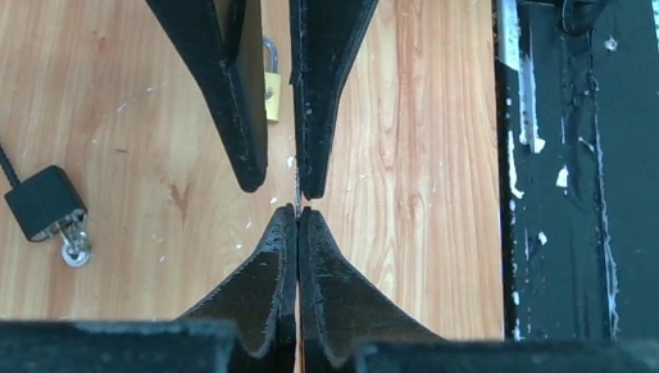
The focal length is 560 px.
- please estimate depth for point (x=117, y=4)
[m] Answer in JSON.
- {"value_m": 0.345}
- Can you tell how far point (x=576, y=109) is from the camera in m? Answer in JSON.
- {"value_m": 0.384}
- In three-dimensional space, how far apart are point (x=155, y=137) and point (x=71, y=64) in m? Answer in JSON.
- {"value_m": 0.071}
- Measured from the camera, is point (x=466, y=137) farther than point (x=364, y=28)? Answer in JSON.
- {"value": true}
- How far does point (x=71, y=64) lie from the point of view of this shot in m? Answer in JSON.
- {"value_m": 0.334}
